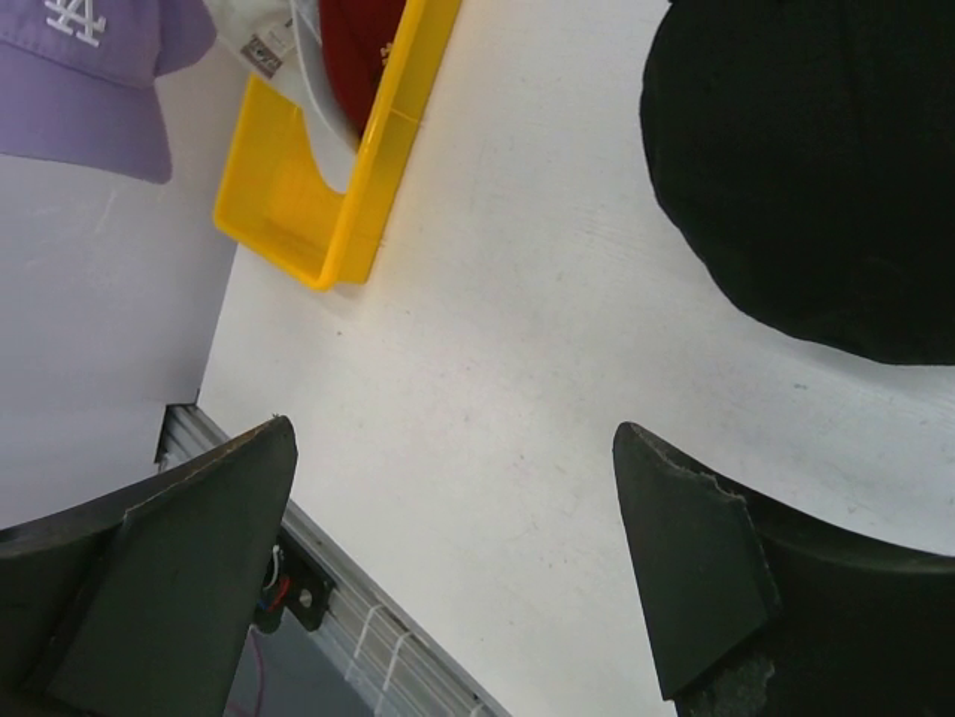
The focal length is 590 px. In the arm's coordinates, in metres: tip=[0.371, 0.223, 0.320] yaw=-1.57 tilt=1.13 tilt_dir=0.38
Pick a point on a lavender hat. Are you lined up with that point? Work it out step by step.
Lavender hat: pixel (81, 60)
Spot straight below the gripper: (754, 433)
Gap right in the picture ≈ -0.313 m
Gap up in the picture ≈ 0.233 m
Picture right, in the arm's axes = (cos(yaw), sin(yaw)) = (cos(-1.57), sin(-1.57)) = (0.001, -1.000)
Picture up, in the arm's axes = (-sin(yaw), cos(yaw)) = (1.000, 0.001)
Move = gap right × picture right + gap up × picture up = -0.313 × (0.001, -1.000) + 0.233 × (1.000, 0.001) = (0.233, 0.313) m
New position = tip + move = (0.371, 0.223) + (0.233, 0.313) = (0.604, 0.536) m
Distance to move = √(0.233² + 0.313²) = 0.390 m
Lined up (within 0.02 m)? 0.390 ≥ 0.02, so no
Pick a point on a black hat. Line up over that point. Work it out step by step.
Black hat: pixel (797, 118)
Spot straight below the gripper: (754, 433)
Gap right in the picture ≈ 0.073 m
Gap up in the picture ≈ 0.084 m
Picture right, in the arm's axes = (cos(yaw), sin(yaw)) = (cos(-1.57), sin(-1.57)) = (0.001, -1.000)
Picture up, in the arm's axes = (-sin(yaw), cos(yaw)) = (1.000, 0.001)
Move = gap right × picture right + gap up × picture up = 0.073 × (0.001, -1.000) + 0.084 × (1.000, 0.001) = (0.084, -0.073) m
New position = tip + move = (0.371, 0.223) + (0.084, -0.073) = (0.455, 0.150) m
Distance to move = √(0.084² + (-0.073)²) = 0.111 m
Lined up to begin with (within 0.02 m)? 0.111 ≥ 0.02, so no
